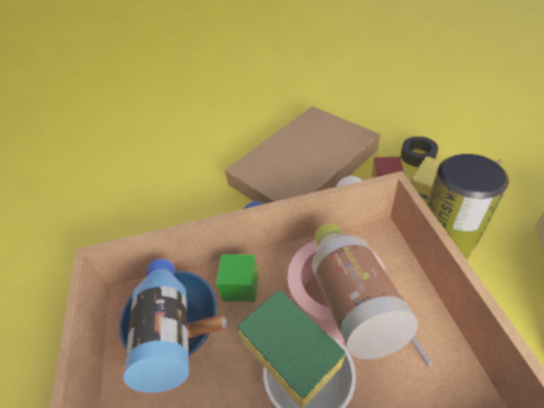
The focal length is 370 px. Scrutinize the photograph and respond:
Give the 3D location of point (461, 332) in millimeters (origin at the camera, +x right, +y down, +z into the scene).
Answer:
(196, 134, 396)

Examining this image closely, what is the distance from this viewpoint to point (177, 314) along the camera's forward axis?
0.35 metres

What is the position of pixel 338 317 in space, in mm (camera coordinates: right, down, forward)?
(56, 96, 320)

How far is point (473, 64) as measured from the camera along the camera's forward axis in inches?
29.34

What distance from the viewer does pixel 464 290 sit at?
1.214ft

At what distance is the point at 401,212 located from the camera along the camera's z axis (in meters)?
0.47

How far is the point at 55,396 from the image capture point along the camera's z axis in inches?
12.54

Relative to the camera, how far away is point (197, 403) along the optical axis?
37.2 cm

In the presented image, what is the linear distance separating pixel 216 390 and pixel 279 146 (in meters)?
0.35

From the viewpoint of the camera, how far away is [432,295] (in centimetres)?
42.7

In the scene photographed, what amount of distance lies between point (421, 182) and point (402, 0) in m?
0.71

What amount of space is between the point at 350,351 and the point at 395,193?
8.95 inches

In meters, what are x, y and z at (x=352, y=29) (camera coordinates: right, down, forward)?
(0.194, -0.423, 0.906)

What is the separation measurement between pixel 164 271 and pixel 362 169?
33.5 cm

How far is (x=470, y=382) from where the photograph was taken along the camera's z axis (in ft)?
1.20

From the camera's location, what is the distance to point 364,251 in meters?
0.35
